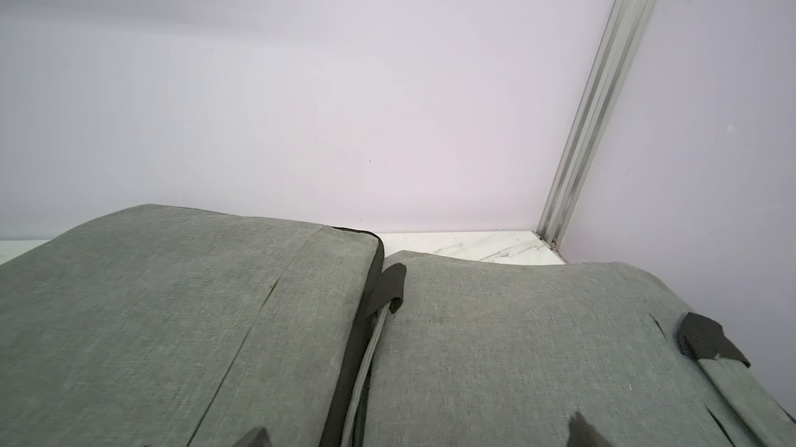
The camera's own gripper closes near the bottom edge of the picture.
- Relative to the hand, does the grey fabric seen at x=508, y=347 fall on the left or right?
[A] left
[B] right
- [B] right
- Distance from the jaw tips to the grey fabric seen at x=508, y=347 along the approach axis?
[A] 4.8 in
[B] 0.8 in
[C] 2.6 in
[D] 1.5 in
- [A] 4.8 in
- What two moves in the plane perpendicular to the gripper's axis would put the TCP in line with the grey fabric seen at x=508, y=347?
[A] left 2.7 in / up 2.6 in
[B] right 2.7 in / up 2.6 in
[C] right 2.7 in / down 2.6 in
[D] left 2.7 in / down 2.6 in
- [C] right 2.7 in / down 2.6 in
